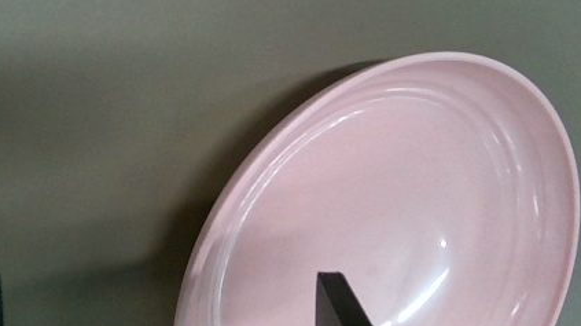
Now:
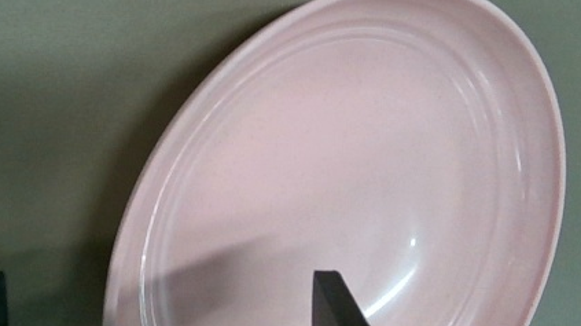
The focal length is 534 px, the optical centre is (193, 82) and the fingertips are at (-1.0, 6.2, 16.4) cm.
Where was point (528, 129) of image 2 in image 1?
[545, 178]
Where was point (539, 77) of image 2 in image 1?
[558, 137]
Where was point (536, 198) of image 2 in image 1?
[552, 237]
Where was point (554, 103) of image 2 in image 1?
[572, 162]
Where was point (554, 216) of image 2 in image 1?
[568, 252]
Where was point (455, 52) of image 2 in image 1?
[480, 107]
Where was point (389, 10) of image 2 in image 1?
[421, 73]
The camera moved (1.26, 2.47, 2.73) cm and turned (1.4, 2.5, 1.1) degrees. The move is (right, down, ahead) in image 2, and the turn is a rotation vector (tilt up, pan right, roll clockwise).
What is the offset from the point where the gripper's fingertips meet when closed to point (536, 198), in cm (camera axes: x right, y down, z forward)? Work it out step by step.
Same point in image 1: (552, 237)
Lens distortion: small
With the camera's turn undone = (552, 237) rotated by (-1.4, -2.5, -1.1) degrees = (524, 240)
Disparity in y = 240 - 198 = 42 px
Pixels from centre = 240 - 82 = 158 px
Depth = (focal length * move down - pixels from centre * move ahead) / disparity = (534 * 2.47 - 158 * 2.73) / 42 = (1318.98 - 431.34) / 42 = 887.64 / 42 = 21.1 cm
Right of the camera ~ 13.7 cm
Down from the camera ~ 4.6 cm
Offset = (right, down, depth) - fingertips = (13.7, 4.6, 21.1) - (-1.0, 6.2, 16.4) = (14.7, -1.6, 4.7) cm
Would closing now pinch that exact spot? no
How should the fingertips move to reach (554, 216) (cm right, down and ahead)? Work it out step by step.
Same point in image 1: (568, 252)
Lens distortion: small
With the camera's turn undone = (568, 252) rotated by (-1.4, -2.5, -1.1) degrees = (540, 254)
Disparity in y = 254 - 216 = 38 px
Pixels from centre = 254 - 82 = 172 px
Depth = (focal length * move down - pixels from centre * move ahead) / disparity = (534 * 2.47 - 172 * 2.73) / 38 = (1318.98 - 469.56) / 38 = 849.42 / 38 = 22.4 cm
Right of the camera ~ 15.3 cm
Down from the camera ~ 5.7 cm
Offset = (right, down, depth) - fingertips = (15.3, 5.7, 22.4) - (-1.0, 6.2, 16.4) = (16.3, -0.5, 6.0) cm
Would closing now pinch that exact spot? no
